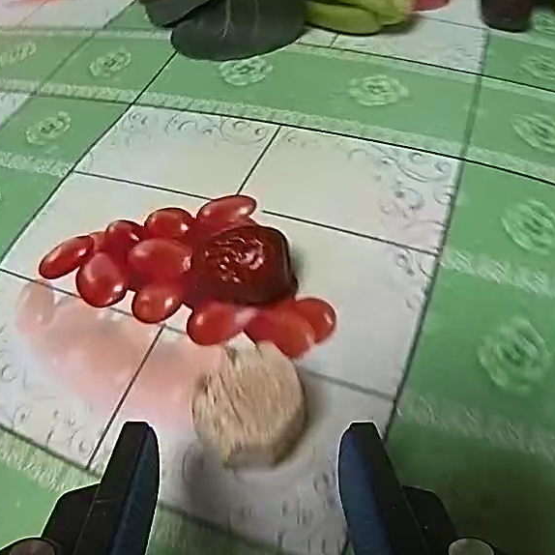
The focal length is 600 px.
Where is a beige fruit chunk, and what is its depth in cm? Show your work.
Location: (249, 404)
Opposite edges: (215, 457), (286, 356)
Apparent span = sqrt((286 - 215)^2 + (457 - 356)^2) = 123 px
True span ≈ 2.9 cm
Depth = focal length * true span / apparent span = 600 * 2.9 / 123 = 14.1 cm
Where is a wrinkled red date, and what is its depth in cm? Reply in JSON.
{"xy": [247, 264], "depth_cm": 16.1}
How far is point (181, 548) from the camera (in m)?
0.132
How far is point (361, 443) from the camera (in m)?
0.110
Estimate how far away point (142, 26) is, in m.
0.290
